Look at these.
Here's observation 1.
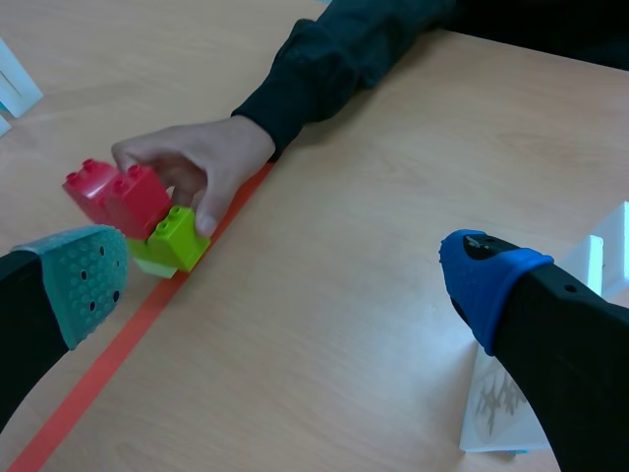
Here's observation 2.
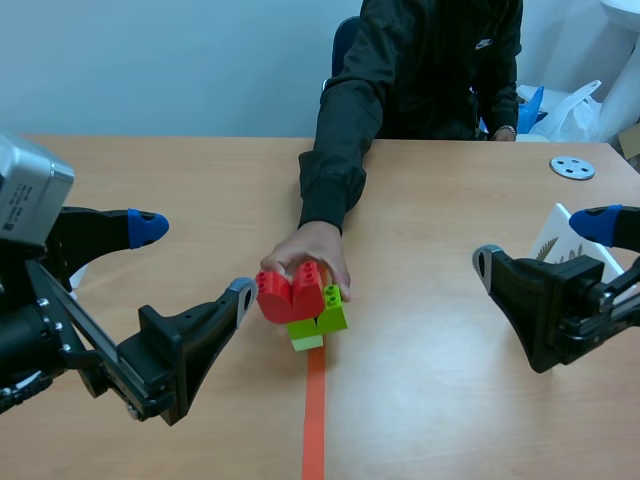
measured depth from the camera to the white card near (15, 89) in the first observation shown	458 millimetres
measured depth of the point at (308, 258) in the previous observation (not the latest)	362 millimetres
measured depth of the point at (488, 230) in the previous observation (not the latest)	376 millimetres
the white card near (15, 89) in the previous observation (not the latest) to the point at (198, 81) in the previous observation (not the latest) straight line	214 millimetres
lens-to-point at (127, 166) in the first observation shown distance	293 millimetres
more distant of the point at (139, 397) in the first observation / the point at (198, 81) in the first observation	the point at (198, 81) in the first observation
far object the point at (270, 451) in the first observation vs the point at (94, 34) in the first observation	the point at (94, 34) in the first observation
